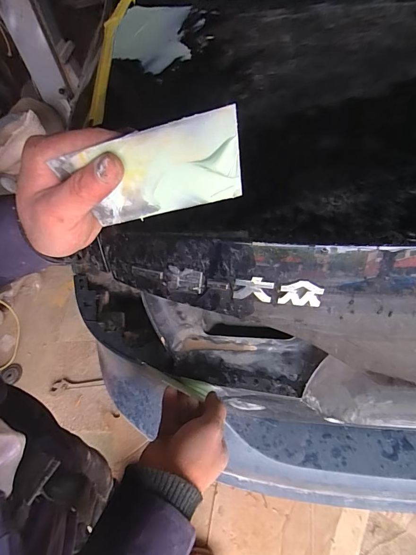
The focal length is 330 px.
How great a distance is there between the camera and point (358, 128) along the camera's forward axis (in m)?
0.301

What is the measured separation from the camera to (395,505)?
1.917ft

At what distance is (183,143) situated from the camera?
0.744 feet

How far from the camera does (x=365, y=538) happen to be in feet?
3.491

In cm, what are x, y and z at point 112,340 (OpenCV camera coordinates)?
(-14.3, 9.4, 49.6)

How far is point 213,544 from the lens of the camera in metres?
1.074

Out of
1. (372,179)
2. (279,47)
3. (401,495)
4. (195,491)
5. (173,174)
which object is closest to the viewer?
(173,174)

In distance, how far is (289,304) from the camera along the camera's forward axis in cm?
29.2

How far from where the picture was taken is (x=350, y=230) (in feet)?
0.852

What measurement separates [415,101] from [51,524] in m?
0.515

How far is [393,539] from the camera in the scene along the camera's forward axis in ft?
3.474

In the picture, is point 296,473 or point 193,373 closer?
point 193,373

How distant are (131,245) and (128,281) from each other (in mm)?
41

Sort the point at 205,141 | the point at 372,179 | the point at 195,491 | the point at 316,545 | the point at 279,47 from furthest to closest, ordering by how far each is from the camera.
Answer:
the point at 316,545 → the point at 279,47 → the point at 195,491 → the point at 372,179 → the point at 205,141

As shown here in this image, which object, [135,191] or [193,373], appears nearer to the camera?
[135,191]

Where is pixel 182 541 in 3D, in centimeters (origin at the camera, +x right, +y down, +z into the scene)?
(-2.3, 23.3, 29.2)

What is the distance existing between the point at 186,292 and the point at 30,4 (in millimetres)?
2239

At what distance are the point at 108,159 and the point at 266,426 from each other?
479mm

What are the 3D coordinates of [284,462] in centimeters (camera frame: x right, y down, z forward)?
(11.9, 28.9, 51.6)

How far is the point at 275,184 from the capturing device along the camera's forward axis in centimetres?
29.6

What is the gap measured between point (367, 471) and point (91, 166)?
1.844ft

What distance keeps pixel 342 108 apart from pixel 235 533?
1264mm

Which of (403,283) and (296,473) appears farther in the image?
(296,473)
